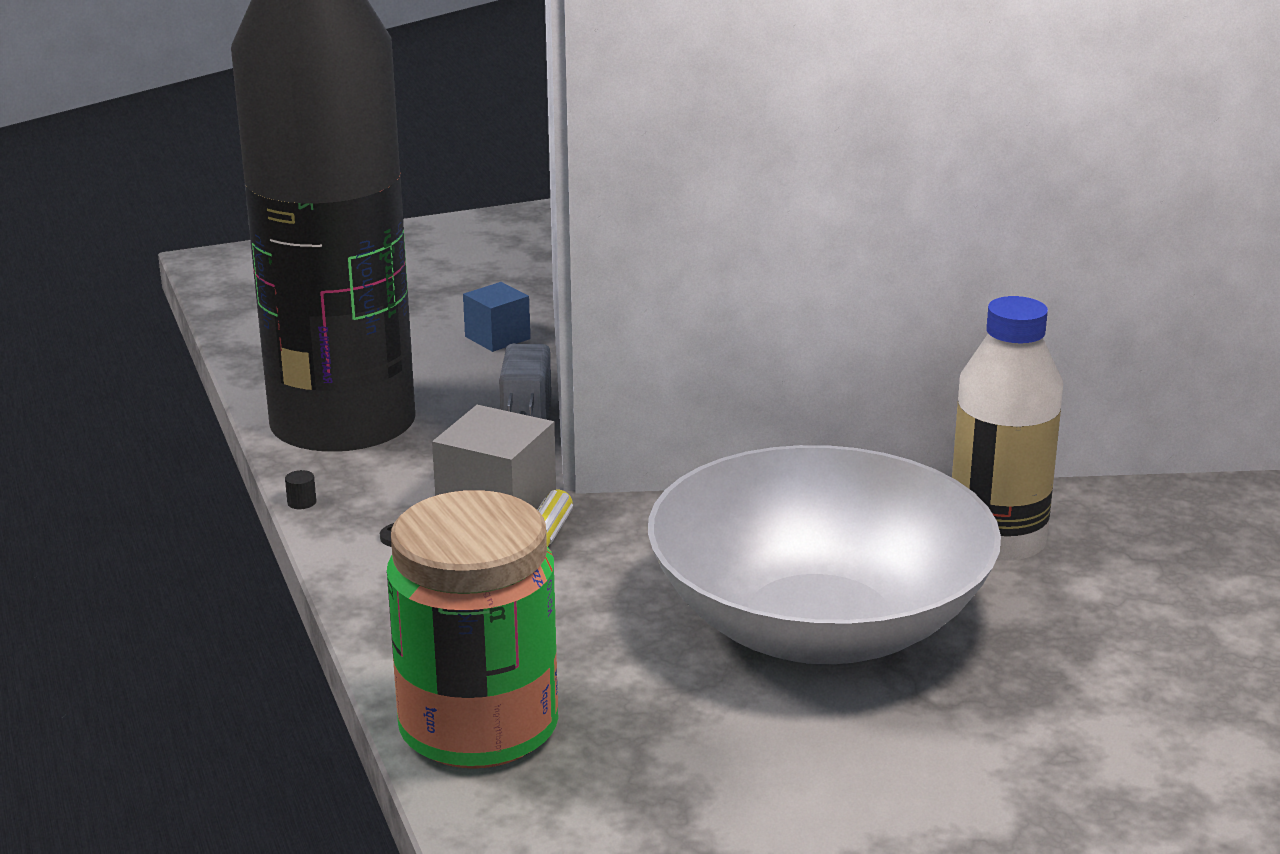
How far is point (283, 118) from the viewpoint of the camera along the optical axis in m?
1.075

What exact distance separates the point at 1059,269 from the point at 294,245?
16.57 inches

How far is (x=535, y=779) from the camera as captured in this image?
2.919 feet

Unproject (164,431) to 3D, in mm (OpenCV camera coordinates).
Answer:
(-613, 6, 2563)

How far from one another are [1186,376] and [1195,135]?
14.2 centimetres

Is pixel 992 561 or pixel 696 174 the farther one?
pixel 696 174

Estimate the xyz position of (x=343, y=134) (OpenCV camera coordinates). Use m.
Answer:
(-0.161, -0.159, 1.083)

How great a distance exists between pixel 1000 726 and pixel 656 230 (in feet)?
1.040

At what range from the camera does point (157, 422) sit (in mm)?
2586

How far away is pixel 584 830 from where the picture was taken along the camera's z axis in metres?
0.858

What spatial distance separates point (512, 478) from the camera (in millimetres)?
1060

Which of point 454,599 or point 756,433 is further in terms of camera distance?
point 756,433

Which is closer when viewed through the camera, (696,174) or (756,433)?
(696,174)

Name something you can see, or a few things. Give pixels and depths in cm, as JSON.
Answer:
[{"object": "block", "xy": [496, 316], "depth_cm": 127.9}, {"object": "bottle", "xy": [1011, 424], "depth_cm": 101.7}]

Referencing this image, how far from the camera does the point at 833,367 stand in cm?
109.5

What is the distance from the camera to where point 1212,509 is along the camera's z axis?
1.102 meters

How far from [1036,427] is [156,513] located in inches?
61.69

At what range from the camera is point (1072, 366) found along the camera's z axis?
3.620 ft
